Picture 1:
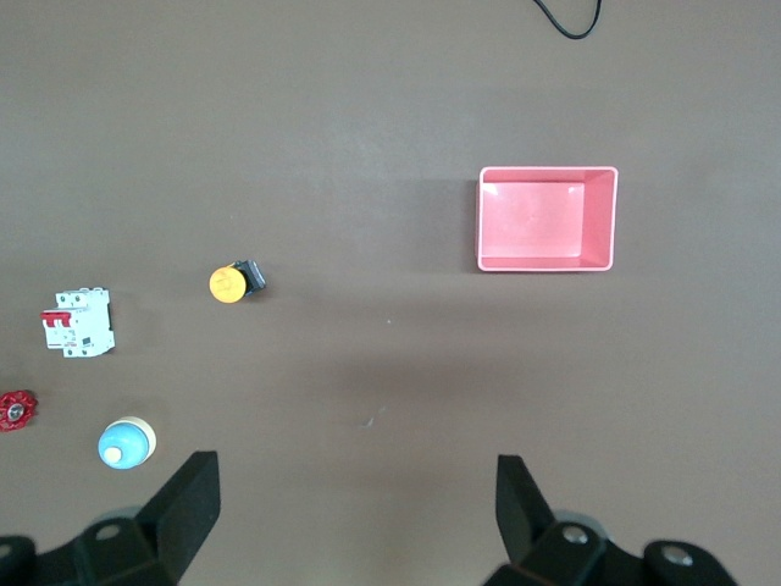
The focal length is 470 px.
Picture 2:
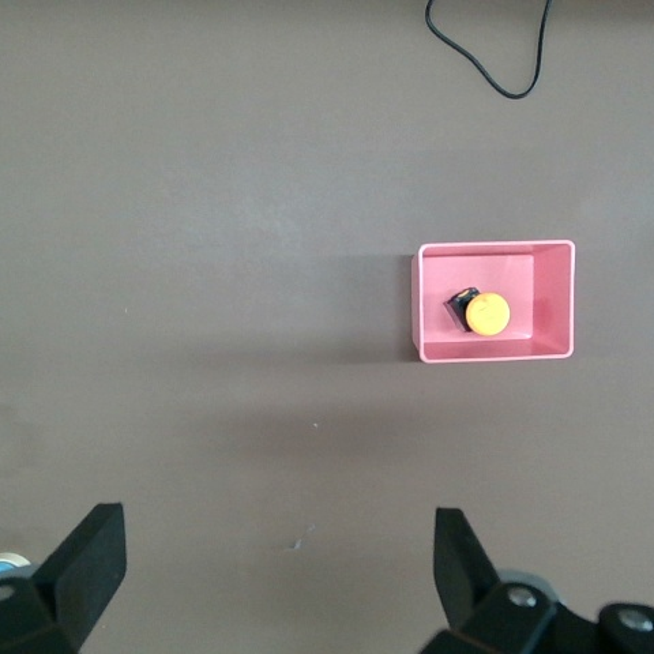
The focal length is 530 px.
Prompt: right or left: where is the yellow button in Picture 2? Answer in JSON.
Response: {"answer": "right"}

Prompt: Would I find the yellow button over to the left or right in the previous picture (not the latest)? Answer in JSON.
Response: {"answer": "left"}

